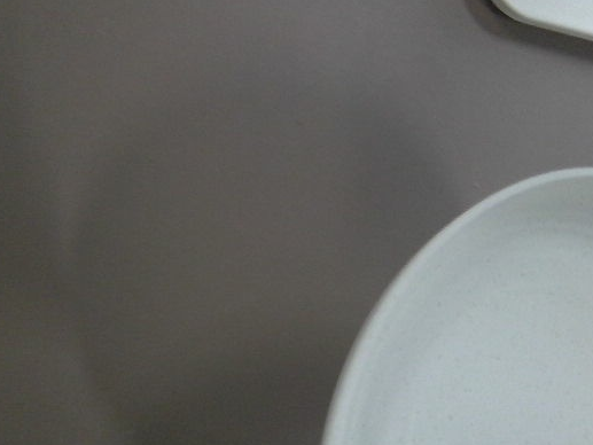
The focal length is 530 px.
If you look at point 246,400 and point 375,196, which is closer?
point 246,400

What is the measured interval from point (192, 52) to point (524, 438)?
0.691ft

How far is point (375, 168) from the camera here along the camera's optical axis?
0.924 ft

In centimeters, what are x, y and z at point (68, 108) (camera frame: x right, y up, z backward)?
(-9.9, 5.0, -23.0)

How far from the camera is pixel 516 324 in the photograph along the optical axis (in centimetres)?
18.4

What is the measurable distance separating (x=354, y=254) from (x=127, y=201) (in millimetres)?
115

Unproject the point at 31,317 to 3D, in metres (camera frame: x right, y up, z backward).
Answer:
(-0.111, -0.040, -0.220)

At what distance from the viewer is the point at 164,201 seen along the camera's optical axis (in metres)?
0.242

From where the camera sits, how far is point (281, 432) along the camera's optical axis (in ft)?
0.839

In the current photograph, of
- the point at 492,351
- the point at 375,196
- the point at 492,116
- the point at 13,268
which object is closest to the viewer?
the point at 492,351

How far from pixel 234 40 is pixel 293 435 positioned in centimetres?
19.3

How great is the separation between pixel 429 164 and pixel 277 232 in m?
0.095

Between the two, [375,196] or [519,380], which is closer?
[519,380]

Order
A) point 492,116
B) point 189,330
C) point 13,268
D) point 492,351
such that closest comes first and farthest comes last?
point 492,351, point 13,268, point 189,330, point 492,116

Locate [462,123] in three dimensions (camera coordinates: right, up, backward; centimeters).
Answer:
(9.3, 5.5, -30.3)

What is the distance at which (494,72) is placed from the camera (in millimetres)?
313

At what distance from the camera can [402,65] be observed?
11.44 inches

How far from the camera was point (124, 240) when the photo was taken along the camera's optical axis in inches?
9.26

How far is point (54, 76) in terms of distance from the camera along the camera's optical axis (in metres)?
0.229

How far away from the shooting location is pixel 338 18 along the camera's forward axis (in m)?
0.279

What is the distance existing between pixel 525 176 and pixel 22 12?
27.5 cm

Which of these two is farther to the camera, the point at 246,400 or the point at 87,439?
the point at 246,400

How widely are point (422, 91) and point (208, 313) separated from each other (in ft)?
0.543
